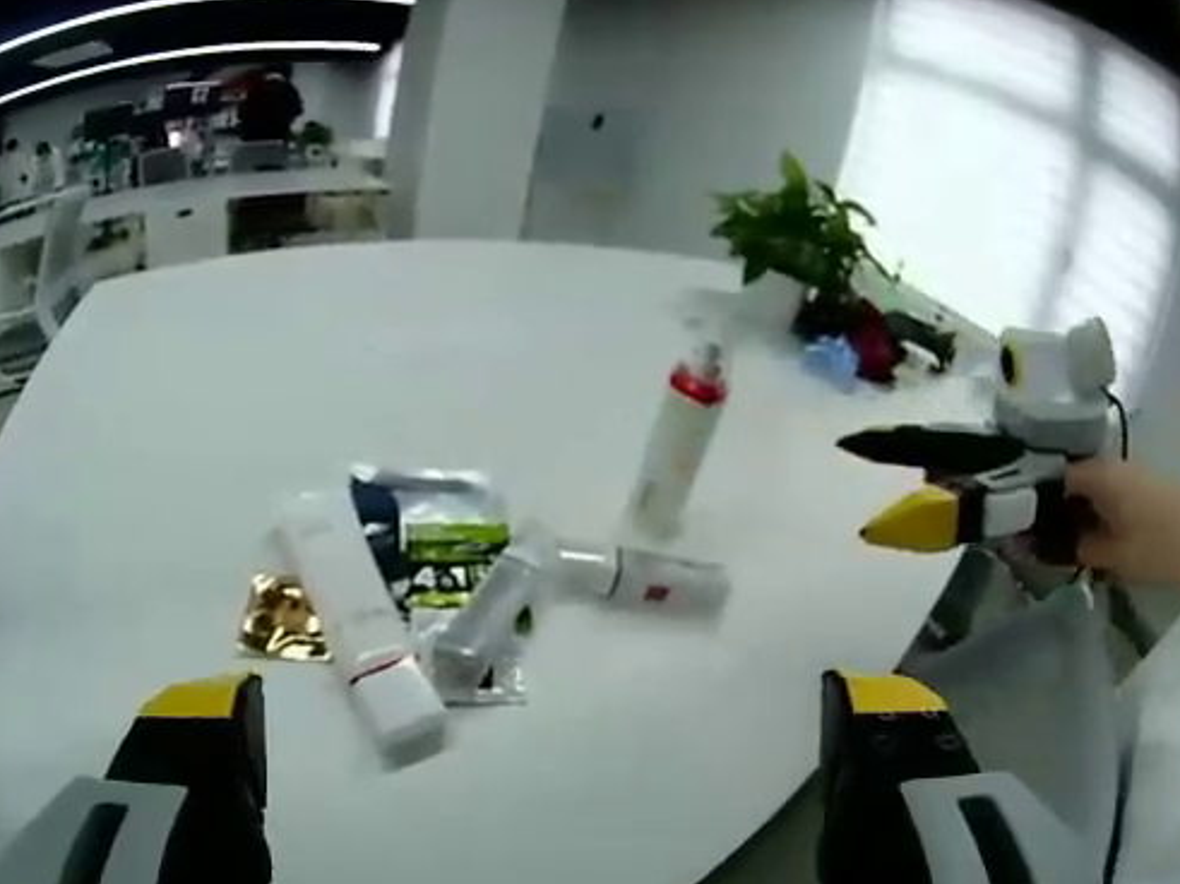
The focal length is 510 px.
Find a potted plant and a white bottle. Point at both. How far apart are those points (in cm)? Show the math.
Potted plant: at (796, 241), depth: about 81.4 cm
White bottle: at (695, 387), depth: about 32.7 cm
Difference in the image plane: about 55.1 cm
Depth difference = 81.4 - 32.7 = 48.7 cm
Total distance = sqrt(difference in the image plane^2 + depth difference^2) = sqrt(55.1^2 + 48.7^2) = 73.5 cm
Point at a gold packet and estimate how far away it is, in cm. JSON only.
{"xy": [282, 628], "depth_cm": 26.8}
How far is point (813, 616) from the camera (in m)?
0.340
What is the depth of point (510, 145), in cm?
253.2
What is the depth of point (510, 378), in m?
0.572
